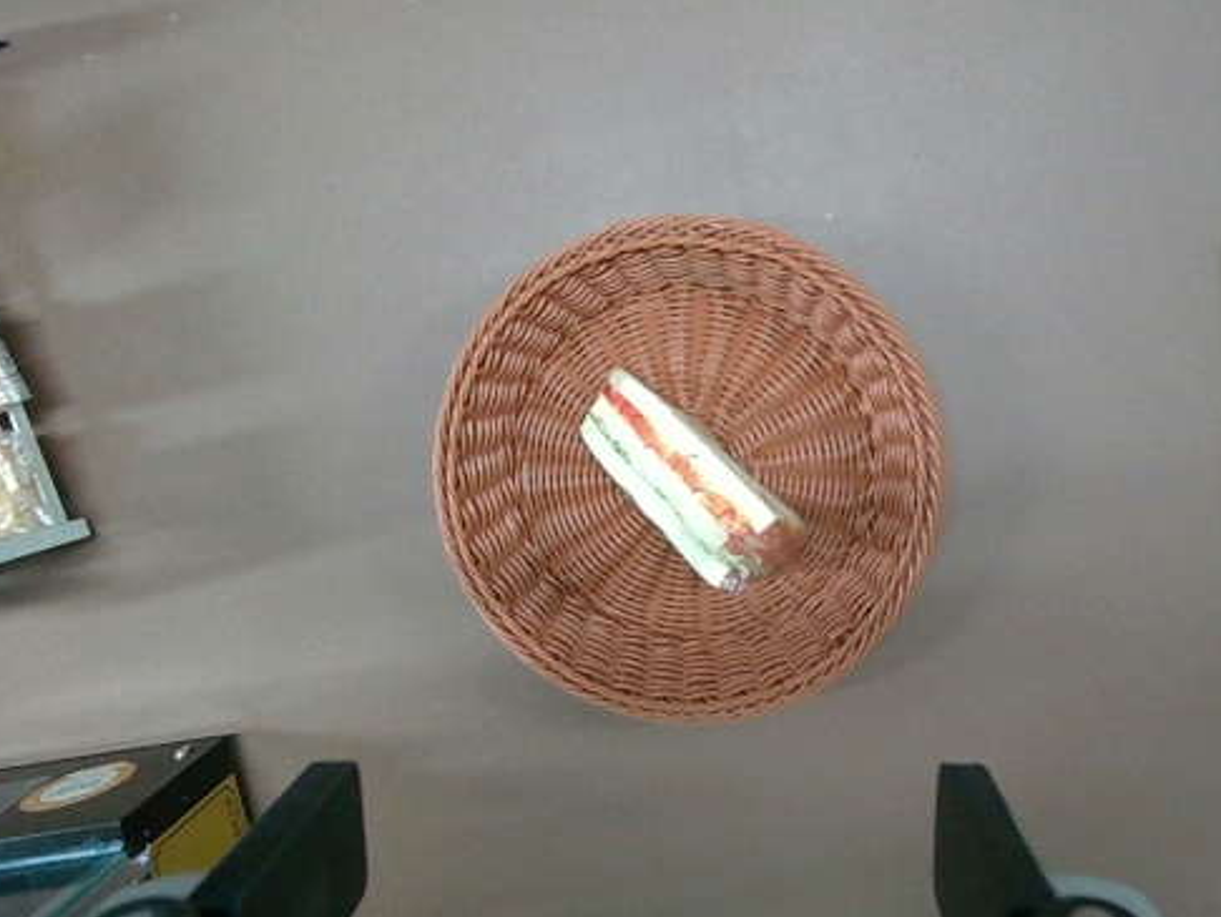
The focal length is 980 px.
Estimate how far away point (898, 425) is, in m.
0.569
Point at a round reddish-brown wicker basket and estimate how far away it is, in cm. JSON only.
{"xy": [498, 531], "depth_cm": 59.4}
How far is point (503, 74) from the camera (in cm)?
58.1
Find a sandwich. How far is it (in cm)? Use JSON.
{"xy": [687, 481], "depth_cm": 51.7}
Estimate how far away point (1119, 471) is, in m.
0.605
